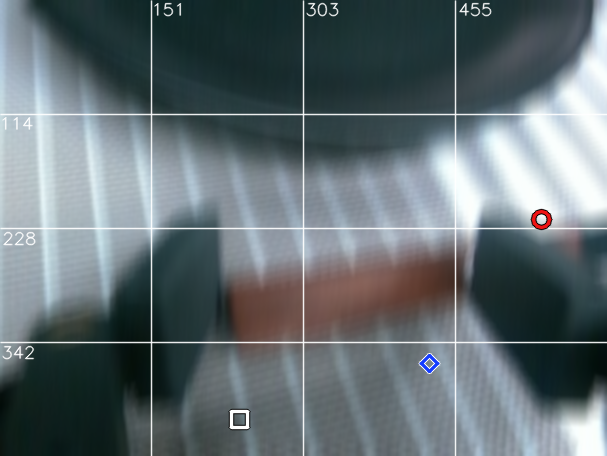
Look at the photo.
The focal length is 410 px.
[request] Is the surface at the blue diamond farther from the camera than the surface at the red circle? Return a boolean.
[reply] false
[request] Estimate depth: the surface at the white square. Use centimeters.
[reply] about 9.3 cm
